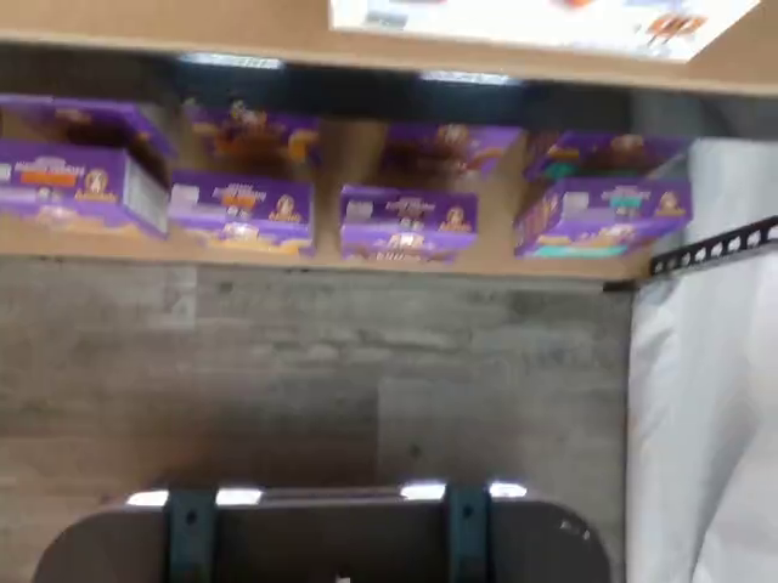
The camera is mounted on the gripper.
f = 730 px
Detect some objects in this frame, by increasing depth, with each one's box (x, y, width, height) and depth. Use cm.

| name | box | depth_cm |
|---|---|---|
| black perforated metal bracket | [167, 491, 49, 92] | 61.9 |
| purple snack box | [0, 140, 168, 96] | 71.0 |
| purple snack box | [169, 170, 143, 85] | 72.1 |
| purple snack box | [342, 186, 136, 76] | 73.5 |
| black perforated metal bracket | [650, 215, 128, 63] | 74.6 |
| purple snack box | [517, 179, 175, 78] | 75.4 |
| purple snack box | [0, 95, 176, 62] | 76.8 |
| purple snack box | [185, 102, 133, 62] | 82.5 |
| purple snack box | [382, 123, 138, 51] | 84.2 |
| purple snack box | [525, 131, 165, 49] | 87.1 |
| white sheet | [627, 141, 151, 442] | 98.3 |

